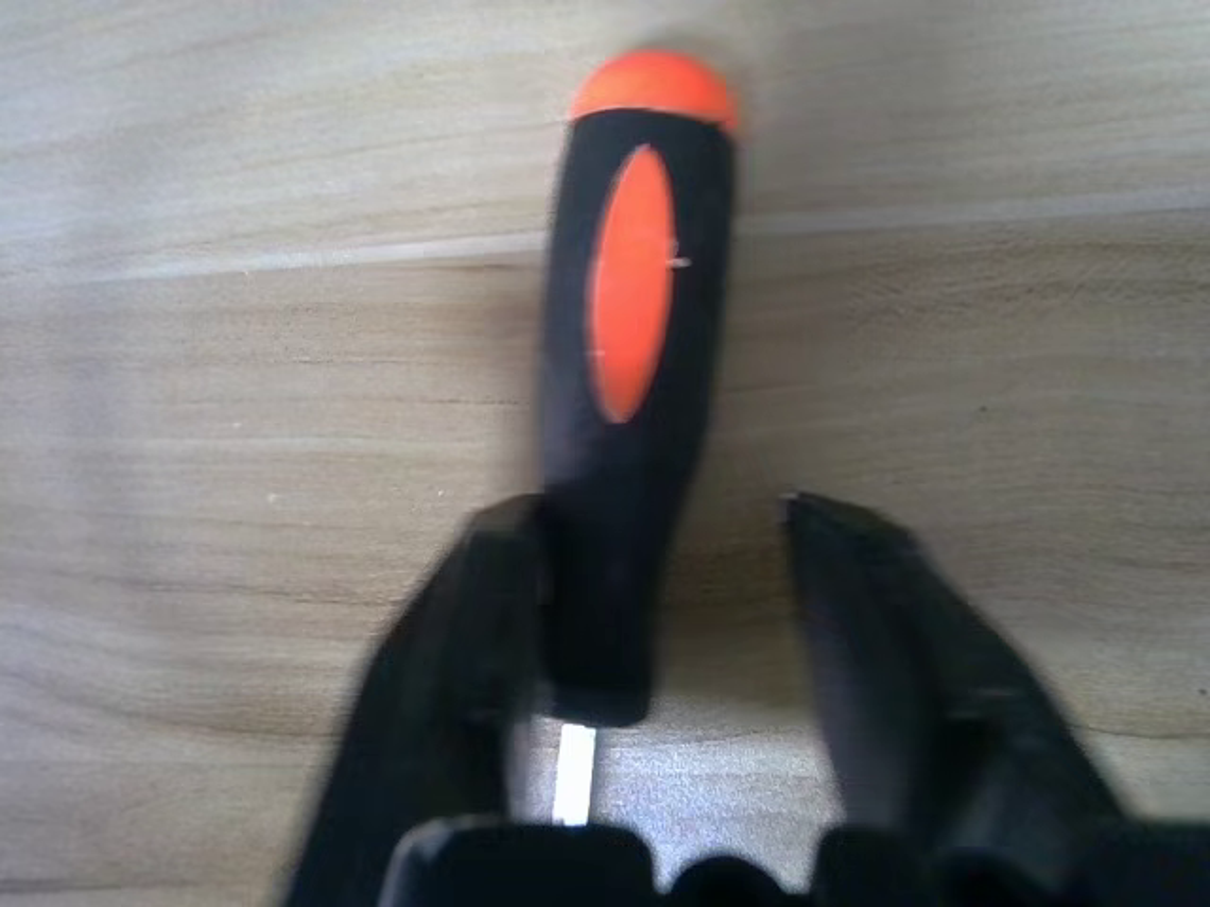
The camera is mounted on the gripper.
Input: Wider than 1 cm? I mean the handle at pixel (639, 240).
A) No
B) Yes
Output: B) Yes
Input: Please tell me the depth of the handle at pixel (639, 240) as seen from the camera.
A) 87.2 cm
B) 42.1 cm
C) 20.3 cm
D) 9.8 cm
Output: D) 9.8 cm
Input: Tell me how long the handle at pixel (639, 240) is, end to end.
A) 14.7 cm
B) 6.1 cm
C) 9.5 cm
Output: C) 9.5 cm
